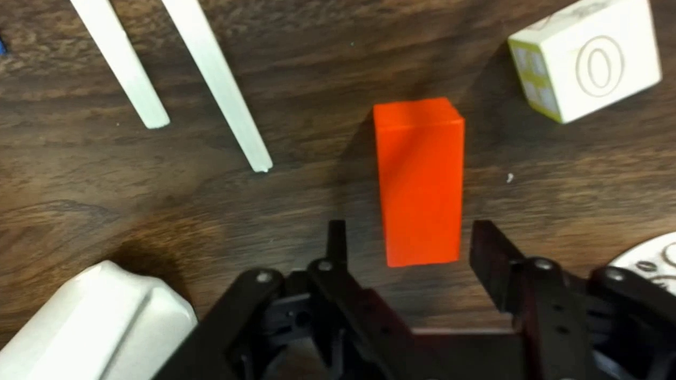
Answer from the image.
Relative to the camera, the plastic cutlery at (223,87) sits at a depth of 15.3 cm.
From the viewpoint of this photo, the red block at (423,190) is 13.6 cm away.
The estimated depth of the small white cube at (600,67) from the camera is 12.0 cm.
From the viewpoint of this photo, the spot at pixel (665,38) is 14.1 cm away.
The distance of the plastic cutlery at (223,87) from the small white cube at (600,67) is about 12.9 cm.
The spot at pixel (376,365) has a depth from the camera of 7.8 cm.
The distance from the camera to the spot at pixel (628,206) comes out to 17.4 cm.
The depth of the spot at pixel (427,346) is 8.2 cm.
